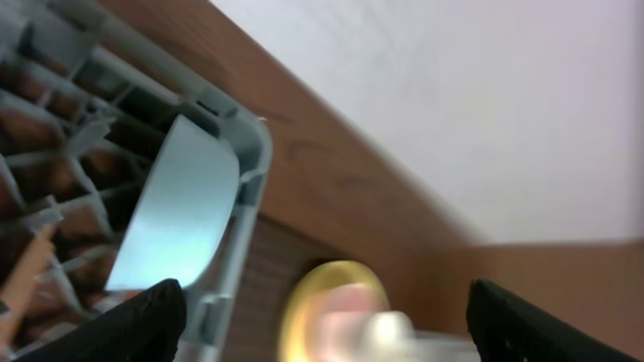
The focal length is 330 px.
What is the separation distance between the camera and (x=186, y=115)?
25.7 cm

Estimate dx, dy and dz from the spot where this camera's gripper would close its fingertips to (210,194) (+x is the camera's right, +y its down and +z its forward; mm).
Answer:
(-72, -26, 114)

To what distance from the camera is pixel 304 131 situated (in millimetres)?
429

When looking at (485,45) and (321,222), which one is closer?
(485,45)

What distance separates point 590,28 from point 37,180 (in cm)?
49.7

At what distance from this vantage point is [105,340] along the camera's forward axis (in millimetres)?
66

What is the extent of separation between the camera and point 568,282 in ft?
2.646

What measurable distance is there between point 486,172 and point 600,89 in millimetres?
232

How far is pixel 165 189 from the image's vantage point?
186 mm

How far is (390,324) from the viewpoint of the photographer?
13.53 inches

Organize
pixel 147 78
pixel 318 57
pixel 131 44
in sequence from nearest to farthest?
pixel 131 44 → pixel 147 78 → pixel 318 57

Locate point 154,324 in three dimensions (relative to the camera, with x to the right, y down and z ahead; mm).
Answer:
(-44, 37, 83)

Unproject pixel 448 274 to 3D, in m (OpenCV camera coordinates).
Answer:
(0.244, 0.182, 0.643)

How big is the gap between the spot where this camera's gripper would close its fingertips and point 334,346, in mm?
286

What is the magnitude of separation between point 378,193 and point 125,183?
1.187 ft

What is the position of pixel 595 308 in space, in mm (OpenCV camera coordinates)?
(631, 294, 754)

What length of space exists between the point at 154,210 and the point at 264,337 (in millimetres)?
208

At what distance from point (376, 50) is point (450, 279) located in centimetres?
47.6

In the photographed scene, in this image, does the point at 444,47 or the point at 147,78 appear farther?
the point at 444,47

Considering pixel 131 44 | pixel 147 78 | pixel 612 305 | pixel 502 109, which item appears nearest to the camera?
pixel 131 44

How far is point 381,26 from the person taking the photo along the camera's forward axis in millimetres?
346

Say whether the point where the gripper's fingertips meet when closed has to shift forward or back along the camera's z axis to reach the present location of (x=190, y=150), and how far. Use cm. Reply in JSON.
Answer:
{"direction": "forward", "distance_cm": 10.7}

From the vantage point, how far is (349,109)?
1.609ft

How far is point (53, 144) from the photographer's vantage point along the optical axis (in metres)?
0.233

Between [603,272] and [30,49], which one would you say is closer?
[30,49]

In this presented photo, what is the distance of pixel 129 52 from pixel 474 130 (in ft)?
1.503

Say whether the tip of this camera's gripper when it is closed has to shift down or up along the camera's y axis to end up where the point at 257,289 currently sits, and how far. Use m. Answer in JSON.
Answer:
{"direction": "down", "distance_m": 0.076}
